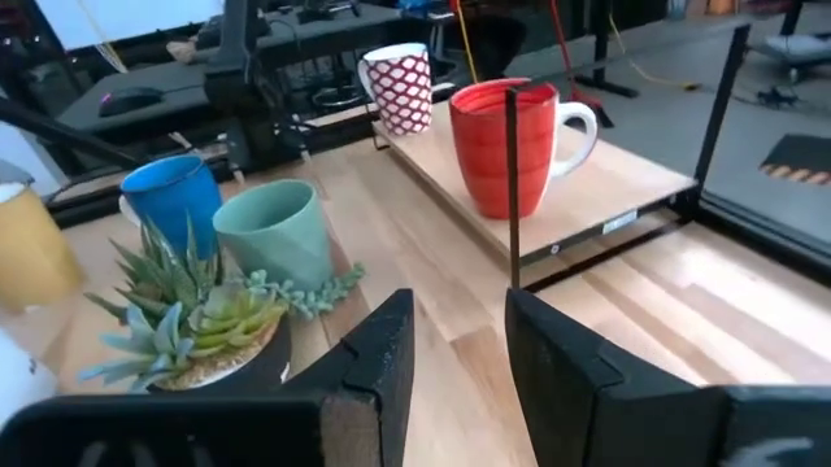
Q1. Which side of the red mug seen at column 483, row 149, left or right, should a spoon go if it must sit between the red mug seen at column 483, row 149 and the teal mug seen at column 287, row 251 in the picture?
A1. Left.

Q2. Should a rope on the teal mug seen at column 287, row 251 be pulled leftwards to centre it in the frame?
A2. No.

Q3. A person stands across from the camera looking straight at it. To that person, is the red mug seen at column 483, row 149 on the right or left side of the plant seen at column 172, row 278?
A3. Left.

Q4. Turning the image 90 degrees counterclockwise, in which half would the plant land, bottom or top?
A4. Bottom.

